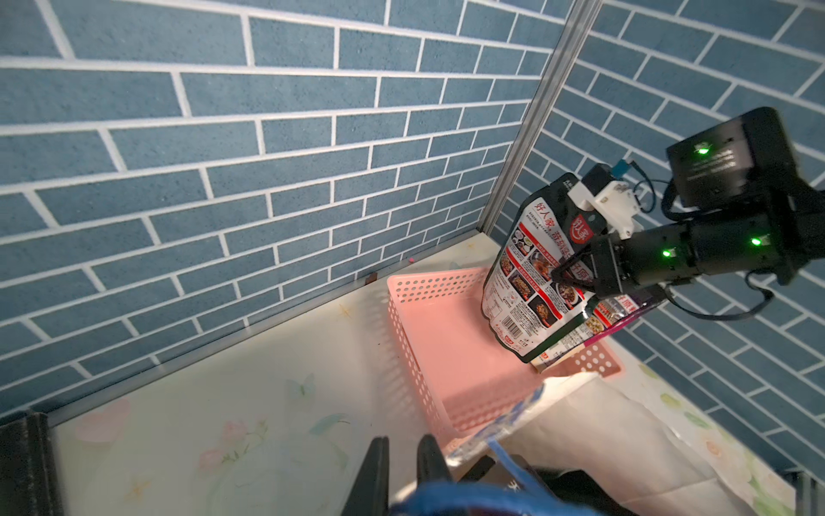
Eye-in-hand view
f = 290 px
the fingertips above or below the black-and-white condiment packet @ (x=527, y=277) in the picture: below
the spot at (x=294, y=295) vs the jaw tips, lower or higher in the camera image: higher
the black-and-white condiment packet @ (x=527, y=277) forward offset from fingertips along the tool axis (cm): 31.9
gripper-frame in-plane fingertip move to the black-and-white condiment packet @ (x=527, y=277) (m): 0.185 to the right / 0.107 down
